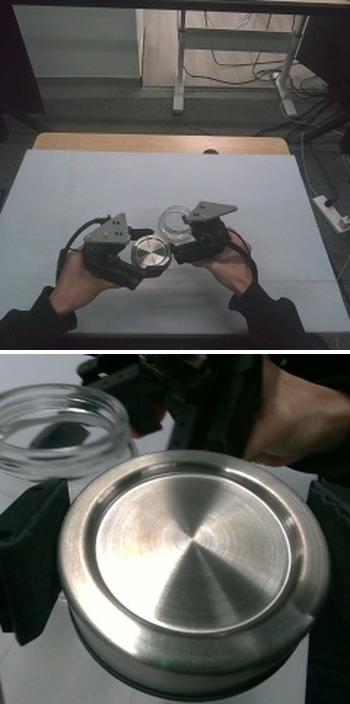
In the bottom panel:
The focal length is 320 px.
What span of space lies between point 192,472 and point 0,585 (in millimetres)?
62

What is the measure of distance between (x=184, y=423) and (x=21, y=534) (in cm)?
10.5

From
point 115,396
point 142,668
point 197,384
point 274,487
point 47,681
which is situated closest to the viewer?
point 142,668

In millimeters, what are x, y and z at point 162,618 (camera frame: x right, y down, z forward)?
(-3, 21, 74)

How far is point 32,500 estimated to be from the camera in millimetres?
88

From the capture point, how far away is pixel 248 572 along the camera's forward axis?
0.082m

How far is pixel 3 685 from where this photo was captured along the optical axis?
198 millimetres

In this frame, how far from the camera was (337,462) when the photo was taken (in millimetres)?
231

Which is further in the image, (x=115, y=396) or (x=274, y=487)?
(x=115, y=396)

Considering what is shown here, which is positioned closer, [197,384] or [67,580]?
[67,580]

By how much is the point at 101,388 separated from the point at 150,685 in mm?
156

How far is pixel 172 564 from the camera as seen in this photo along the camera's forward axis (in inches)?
3.25

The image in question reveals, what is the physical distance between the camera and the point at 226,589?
79mm

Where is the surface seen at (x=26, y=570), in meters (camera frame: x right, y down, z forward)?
(-0.035, 0.010, 0.073)

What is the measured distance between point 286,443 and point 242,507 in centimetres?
10.8

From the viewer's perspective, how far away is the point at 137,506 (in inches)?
3.65

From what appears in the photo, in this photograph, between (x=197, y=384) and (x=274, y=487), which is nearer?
(x=274, y=487)

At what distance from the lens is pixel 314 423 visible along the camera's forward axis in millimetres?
186

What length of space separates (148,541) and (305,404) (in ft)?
0.467

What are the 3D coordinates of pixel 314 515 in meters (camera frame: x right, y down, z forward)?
(0.040, -0.004, 0.092)

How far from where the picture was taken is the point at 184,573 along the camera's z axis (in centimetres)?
8.1

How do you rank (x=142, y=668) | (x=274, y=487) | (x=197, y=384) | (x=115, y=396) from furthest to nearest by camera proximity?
(x=115, y=396)
(x=197, y=384)
(x=274, y=487)
(x=142, y=668)
